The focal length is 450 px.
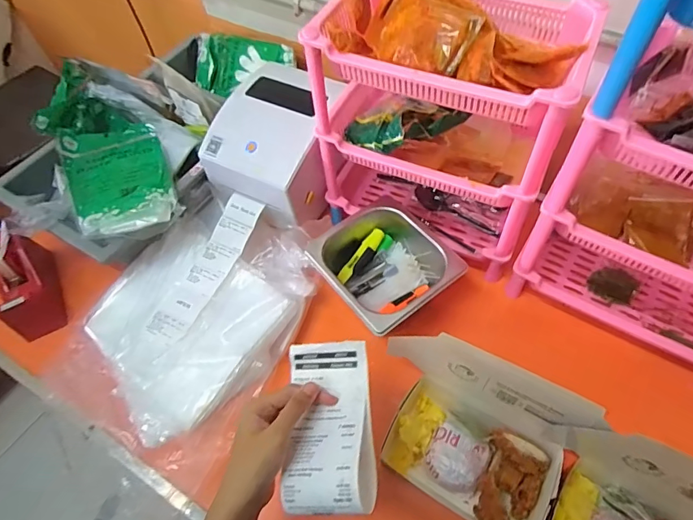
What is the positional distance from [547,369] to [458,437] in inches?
12.08

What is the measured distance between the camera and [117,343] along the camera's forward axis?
63.9 centimetres

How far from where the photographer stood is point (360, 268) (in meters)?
0.671

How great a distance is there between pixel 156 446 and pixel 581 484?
0.521m

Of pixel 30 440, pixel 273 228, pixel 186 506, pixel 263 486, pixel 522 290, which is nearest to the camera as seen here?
pixel 263 486

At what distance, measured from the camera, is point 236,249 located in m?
0.696

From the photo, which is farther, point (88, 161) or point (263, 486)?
point (88, 161)

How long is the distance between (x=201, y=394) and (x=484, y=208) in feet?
1.711

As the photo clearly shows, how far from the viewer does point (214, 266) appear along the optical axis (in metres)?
0.693

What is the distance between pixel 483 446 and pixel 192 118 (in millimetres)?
678

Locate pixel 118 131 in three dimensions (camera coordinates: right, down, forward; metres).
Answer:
(-0.391, -0.220, 0.785)

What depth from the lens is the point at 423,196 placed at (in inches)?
29.52

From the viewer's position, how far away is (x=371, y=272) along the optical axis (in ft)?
2.197

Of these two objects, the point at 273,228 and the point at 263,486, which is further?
the point at 273,228

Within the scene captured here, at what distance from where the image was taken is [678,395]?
0.639 meters

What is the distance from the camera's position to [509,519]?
0.509 metres

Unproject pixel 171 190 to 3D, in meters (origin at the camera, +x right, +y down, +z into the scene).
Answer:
(-0.270, -0.108, 0.700)

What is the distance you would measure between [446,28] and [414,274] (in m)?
0.335

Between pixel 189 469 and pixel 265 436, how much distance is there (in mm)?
238

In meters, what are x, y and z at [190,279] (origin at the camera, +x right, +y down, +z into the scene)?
(-0.237, 0.030, 0.690)

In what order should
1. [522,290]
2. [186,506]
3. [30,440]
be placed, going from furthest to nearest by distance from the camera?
[30,440] → [522,290] → [186,506]

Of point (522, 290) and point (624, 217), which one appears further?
point (522, 290)

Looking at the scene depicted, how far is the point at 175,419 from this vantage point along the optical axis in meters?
0.588
